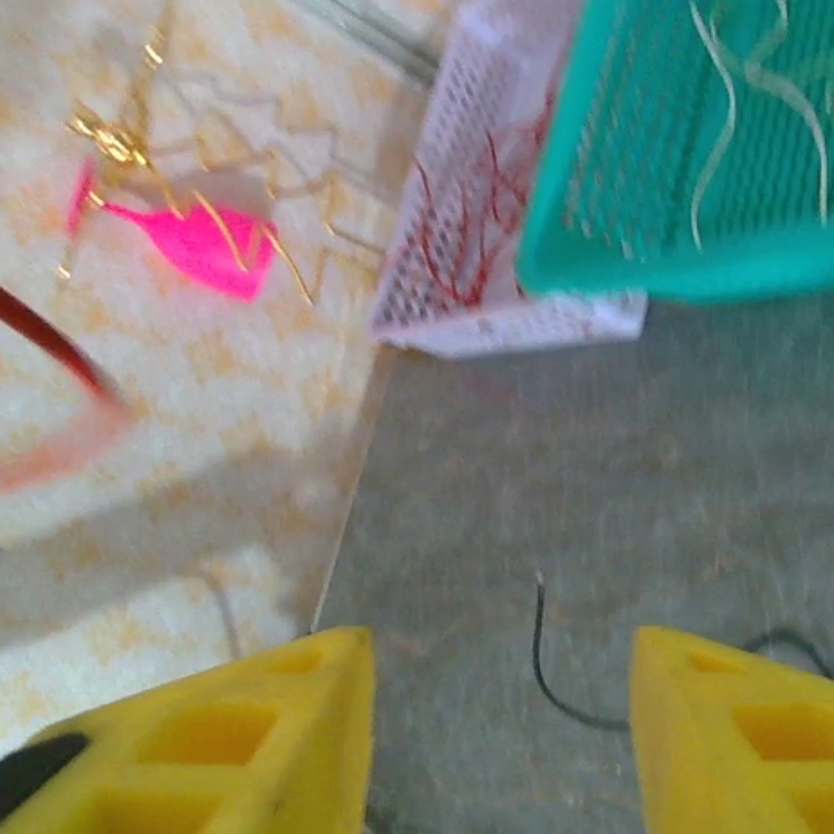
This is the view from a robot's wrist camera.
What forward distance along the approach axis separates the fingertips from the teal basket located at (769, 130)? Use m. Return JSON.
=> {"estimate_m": 0.371}
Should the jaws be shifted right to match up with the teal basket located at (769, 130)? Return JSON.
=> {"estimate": true}
